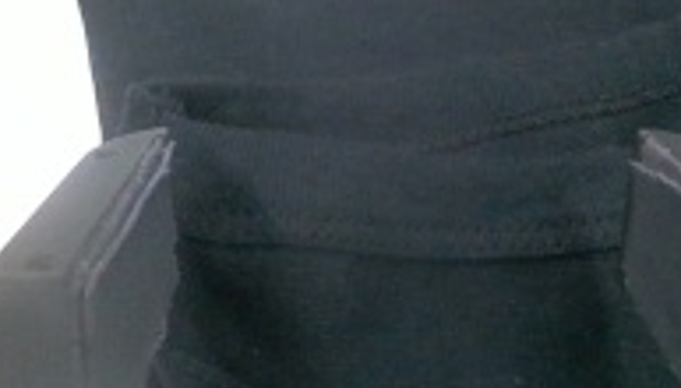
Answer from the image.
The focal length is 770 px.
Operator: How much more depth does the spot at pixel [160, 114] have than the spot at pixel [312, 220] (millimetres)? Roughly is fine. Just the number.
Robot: 23
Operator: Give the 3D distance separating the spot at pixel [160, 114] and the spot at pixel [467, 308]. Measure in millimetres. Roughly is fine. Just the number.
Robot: 76
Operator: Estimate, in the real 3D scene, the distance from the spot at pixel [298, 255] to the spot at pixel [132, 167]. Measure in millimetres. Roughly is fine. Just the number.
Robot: 48
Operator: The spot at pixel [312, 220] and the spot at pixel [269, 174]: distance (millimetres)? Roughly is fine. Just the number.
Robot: 15
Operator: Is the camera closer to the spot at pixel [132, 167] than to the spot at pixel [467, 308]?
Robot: Yes.
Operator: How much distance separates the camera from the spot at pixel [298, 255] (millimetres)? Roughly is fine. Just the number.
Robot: 138
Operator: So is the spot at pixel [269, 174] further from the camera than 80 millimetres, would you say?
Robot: Yes.
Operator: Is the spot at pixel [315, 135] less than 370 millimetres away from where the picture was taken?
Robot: Yes.
